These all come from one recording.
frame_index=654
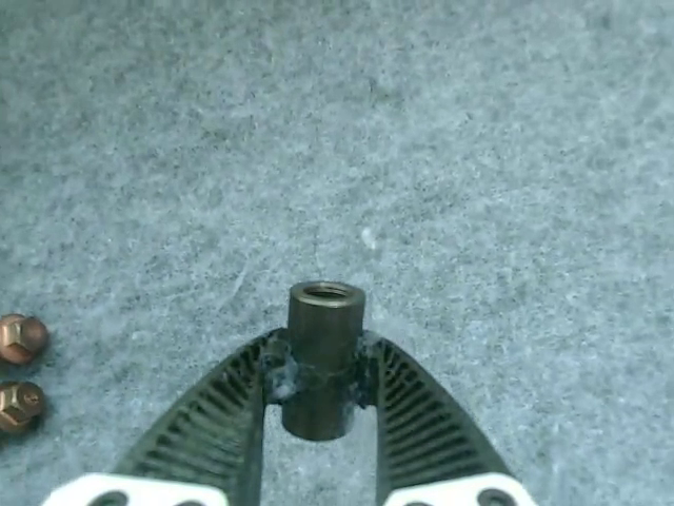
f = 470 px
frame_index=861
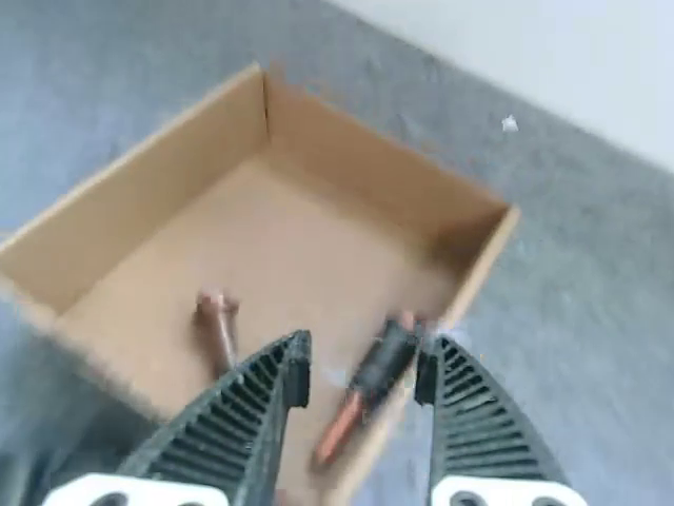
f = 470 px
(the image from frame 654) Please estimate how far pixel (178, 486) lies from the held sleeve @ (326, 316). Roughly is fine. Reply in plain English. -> A straight line from pixel (178, 486) to the held sleeve @ (326, 316) would be 43 mm long.
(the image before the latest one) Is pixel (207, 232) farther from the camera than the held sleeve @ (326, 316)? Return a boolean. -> True
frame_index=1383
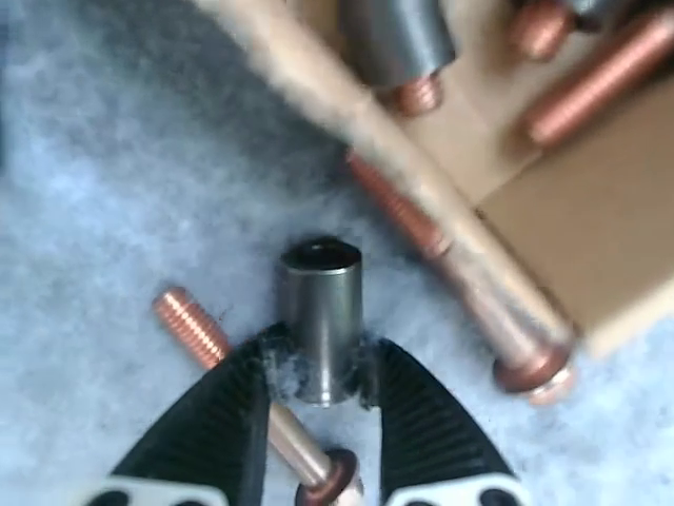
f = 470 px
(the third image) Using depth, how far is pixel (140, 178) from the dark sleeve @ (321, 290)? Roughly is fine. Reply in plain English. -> The real-world distance between pixel (140, 178) and the dark sleeve @ (321, 290) is approximately 46 mm.
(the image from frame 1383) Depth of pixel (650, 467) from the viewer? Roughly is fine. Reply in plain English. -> From where the picture was taken, pixel (650, 467) is about 132 mm away.
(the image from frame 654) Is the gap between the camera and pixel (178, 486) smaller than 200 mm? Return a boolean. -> True
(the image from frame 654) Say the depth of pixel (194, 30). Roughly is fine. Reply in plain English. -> Measured from the camera, pixel (194, 30) is 216 mm away.
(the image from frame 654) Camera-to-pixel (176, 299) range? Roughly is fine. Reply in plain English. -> The picture puts pixel (176, 299) at a depth of 191 mm.
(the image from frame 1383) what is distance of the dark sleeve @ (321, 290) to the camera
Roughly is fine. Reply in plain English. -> From where the picture was taken, the dark sleeve @ (321, 290) is about 97 mm away.
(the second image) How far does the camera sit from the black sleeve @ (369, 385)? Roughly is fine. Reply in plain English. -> The camera's distance to the black sleeve @ (369, 385) comes out to 194 mm.
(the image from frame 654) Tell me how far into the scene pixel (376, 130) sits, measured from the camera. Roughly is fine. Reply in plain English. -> Judging by eye, pixel (376, 130) is 194 mm from the camera.
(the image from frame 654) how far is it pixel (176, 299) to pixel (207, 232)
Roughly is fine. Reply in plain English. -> In the real scene, pixel (176, 299) and pixel (207, 232) are separated by 30 mm, point to point.
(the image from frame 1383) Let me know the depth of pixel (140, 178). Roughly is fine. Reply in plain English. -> From the lens, pixel (140, 178) is about 103 mm away.
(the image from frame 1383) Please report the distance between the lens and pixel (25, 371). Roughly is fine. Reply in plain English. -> Looking through the camera, pixel (25, 371) is about 124 mm away.
